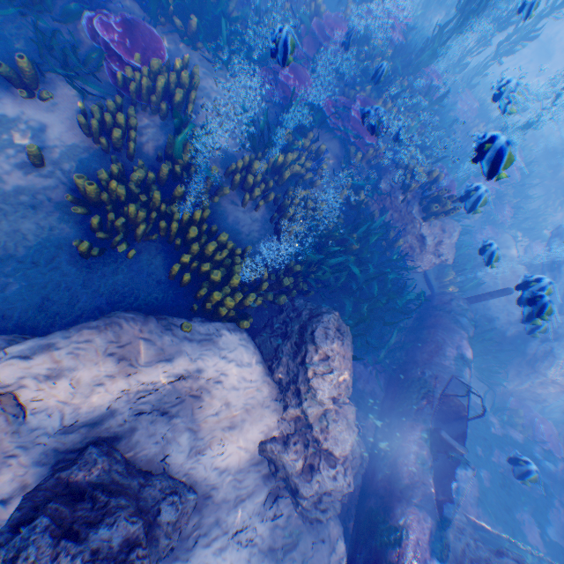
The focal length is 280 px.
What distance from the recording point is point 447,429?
530 cm

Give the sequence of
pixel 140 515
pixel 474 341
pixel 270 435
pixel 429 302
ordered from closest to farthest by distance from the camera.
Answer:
pixel 140 515
pixel 270 435
pixel 429 302
pixel 474 341

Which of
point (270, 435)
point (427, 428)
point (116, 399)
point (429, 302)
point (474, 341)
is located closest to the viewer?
point (116, 399)

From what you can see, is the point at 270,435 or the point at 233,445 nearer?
the point at 233,445

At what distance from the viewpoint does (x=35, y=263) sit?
3.96 m

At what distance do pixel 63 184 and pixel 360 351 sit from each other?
20.8 ft

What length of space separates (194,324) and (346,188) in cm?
509

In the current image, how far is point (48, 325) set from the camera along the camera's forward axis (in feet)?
12.6

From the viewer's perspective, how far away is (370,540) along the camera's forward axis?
12.7ft

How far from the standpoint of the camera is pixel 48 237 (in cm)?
411

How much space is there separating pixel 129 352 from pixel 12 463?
153cm

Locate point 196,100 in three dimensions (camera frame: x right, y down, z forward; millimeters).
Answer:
(-1865, -3950, 6121)

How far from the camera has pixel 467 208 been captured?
6047 millimetres

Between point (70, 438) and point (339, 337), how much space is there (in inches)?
143

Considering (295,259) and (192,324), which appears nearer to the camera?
(192,324)

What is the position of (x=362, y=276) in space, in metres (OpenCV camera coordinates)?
(1.85, -0.13, 6.46)

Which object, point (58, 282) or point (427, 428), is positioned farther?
point (427, 428)

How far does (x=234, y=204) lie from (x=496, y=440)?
319 inches

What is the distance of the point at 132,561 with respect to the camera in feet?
8.23

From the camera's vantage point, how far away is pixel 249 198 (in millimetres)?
5938

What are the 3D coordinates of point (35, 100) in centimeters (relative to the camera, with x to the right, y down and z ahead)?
(-396, -291, 454)

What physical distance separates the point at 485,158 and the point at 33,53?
712cm

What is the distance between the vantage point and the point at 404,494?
404 cm
